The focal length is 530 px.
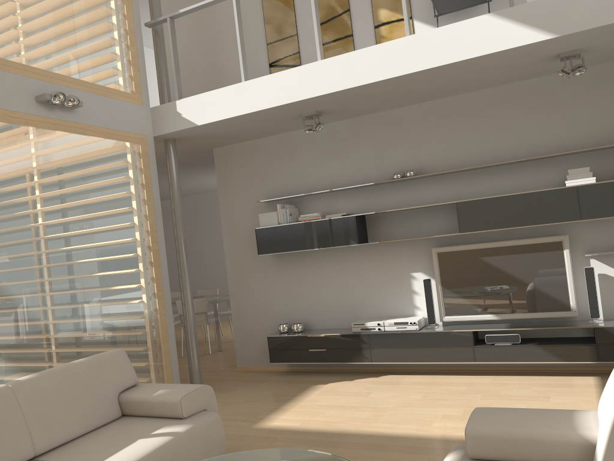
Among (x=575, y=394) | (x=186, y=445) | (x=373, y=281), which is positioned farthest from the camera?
(x=373, y=281)

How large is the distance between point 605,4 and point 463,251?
2351 mm

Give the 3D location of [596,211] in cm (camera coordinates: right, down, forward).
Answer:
(243, -16, 445)

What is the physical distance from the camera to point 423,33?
4.24m

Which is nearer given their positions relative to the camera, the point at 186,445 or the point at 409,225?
the point at 186,445

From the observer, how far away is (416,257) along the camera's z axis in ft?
17.8

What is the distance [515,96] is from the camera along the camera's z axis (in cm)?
497

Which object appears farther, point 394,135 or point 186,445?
point 394,135

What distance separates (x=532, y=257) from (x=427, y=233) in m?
1.00

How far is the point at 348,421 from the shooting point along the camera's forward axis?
4.20 metres

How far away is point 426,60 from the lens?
167 inches

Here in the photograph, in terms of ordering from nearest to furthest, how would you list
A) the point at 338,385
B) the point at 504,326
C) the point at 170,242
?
the point at 504,326, the point at 338,385, the point at 170,242

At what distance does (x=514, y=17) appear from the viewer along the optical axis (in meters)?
3.94

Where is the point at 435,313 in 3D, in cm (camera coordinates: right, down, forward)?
(126, 81, 525)

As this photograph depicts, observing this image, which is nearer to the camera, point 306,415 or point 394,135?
point 306,415

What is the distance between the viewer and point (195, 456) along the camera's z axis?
316cm

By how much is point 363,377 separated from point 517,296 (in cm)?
172

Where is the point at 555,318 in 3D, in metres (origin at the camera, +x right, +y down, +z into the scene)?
(2.28, 0.81, 4.89)

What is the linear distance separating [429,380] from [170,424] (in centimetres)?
271

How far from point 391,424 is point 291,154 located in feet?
10.4

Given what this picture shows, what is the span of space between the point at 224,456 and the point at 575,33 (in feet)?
12.0

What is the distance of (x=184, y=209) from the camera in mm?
11460

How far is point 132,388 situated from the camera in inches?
144
